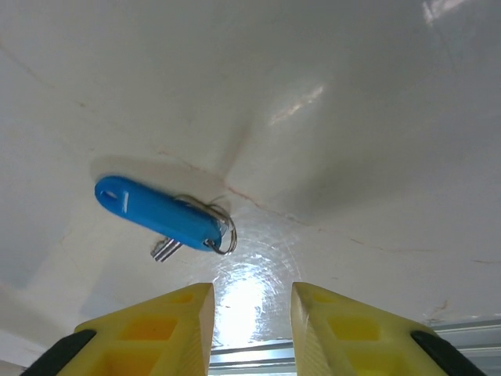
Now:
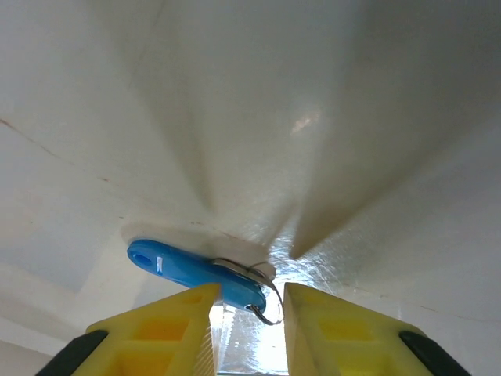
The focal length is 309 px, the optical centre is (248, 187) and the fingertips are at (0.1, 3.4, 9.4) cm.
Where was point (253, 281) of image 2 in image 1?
[211, 216]
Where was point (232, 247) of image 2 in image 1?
[193, 179]
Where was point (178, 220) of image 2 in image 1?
[146, 151]
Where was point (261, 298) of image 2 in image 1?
[218, 232]
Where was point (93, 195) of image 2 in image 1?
[68, 123]
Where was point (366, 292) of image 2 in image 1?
[307, 227]
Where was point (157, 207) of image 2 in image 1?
[128, 137]
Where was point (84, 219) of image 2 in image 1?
[55, 153]
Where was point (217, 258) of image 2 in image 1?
[179, 195]
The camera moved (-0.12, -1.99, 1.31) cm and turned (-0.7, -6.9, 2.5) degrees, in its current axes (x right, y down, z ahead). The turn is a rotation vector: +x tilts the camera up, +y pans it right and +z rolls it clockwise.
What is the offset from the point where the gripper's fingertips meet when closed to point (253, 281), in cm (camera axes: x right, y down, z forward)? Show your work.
Same point in image 1: (211, 216)
Lens distortion: small
Corrected for the turn = (211, 216) rotated by (0.7, 6.9, -2.5) degrees = (250, 213)
Shift in y = 213 - 281 = -68 px
Pixels from centre = 213 - 187 = 26 px
Depth = (focal length * move down - pixels from centre * move ahead) / shift = (309 * (-1.99) - 26 * 1.31) / (-68) = (-614.91 - 34.06) / (-68) = -648.97 / (-68) = 9.5 cm
Right of the camera = (x - centre x) * depth / focal length = (253 - 248) * 9.5 / 309 = 0.2 cm
Down from the camera = (y - centre y) * depth / focal length = (281 - 187) * 9.5 / 309 = 2.9 cm
Offset = (right, down, depth) - fingertips = (0.2, 2.9, 9.5) - (0.1, 3.4, 9.4) = (0.1, -0.5, 0.1) cm
Between the fingers? yes
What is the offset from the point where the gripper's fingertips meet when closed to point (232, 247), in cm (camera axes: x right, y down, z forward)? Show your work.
Same point in image 1: (193, 179)
Lens distortion: small
Corrected for the turn = (193, 179) rotated by (0.7, 6.9, -2.5) degrees = (230, 177)
Shift in y = 177 - 247 = -70 px
Pixels from centre = 177 - 187 = -10 px
Depth = (focal length * move down - pixels from centre * move ahead) / shift = (309 * (-1.99) - (-10) * 1.31) / (-70) = (-614.91 - (-13.1)) / (-70) = -601.81 / (-70) = 8.6 cm
Right of the camera = (x - centre x) * depth / focal length = (232 - 248) * 8.6 / 309 = -0.4 cm
Down from the camera = (y - centre y) * depth / focal length = (247 - 187) * 8.6 / 309 = 1.7 cm
Offset = (right, down, depth) - fingertips = (-0.4, 1.7, 8.6) - (0.1, 3.4, 9.4) = (-0.5, -1.7, -0.8) cm
Between the fingers? no
